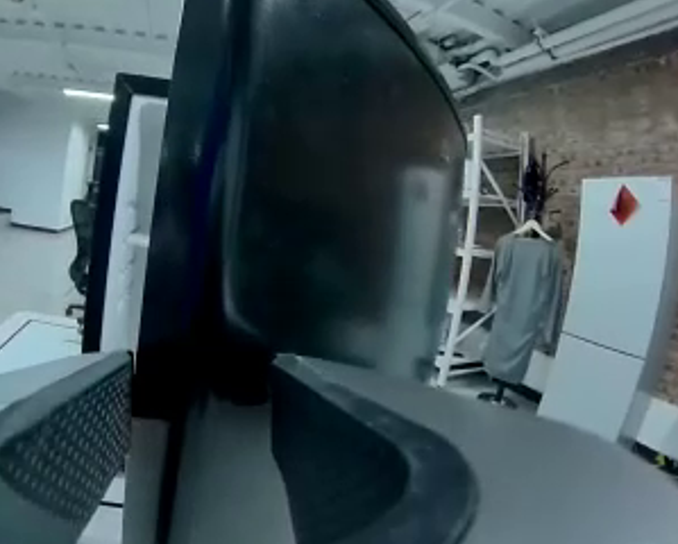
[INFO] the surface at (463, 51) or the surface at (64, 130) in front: the surface at (463, 51)
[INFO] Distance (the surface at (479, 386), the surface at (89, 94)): 538 cm
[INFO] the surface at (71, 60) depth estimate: 271 cm
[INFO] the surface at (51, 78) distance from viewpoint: 288 cm
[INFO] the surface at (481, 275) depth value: 289 cm
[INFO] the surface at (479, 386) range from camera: 284 cm
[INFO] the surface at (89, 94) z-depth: 327 cm
